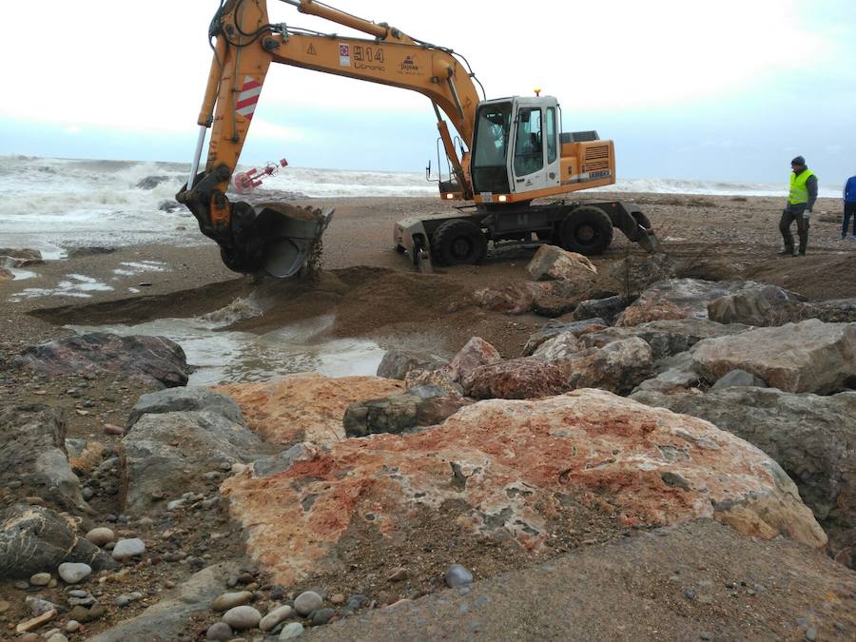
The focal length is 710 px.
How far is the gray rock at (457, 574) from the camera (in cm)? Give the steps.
Edge pixels: (444, 575), (473, 575)
Physical size ≈ 9.2 cm
Size in pixels = 473 − 444 = 29 px
Distance = focal length × physical size ÷ size in pixels = 710 × 9.2 ÷ 29 = 225.2 cm
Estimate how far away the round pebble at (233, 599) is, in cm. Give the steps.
Edge pixels: (212, 608), (254, 594)
Physical size ≈ 13.8 cm
Size in pixels = √((254 − 212)² + (608 − 594)²) = 44 px
Distance = focal length × physical size ÷ size in pixels = 710 × 13.8 ÷ 44 = 222.7 cm
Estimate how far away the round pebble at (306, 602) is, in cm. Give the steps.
Edge pixels: (295, 612), (321, 595)
Physical size ≈ 9.6 cm
Size in pixels = √((321 − 295)² + (612 − 595)²) = 31 px
Distance = focal length × physical size ÷ size in pixels = 710 × 9.6 ÷ 31 = 219.9 cm
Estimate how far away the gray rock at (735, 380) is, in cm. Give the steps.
Edge pixels: (711, 387), (765, 384)
Physical size ≈ 33.9 cm
Size in pixels = √((765 − 711)² + (387 − 384)²) = 54 px
Distance = focal length × physical size ÷ size in pixels = 710 × 33.9 ÷ 54 = 445.7 cm
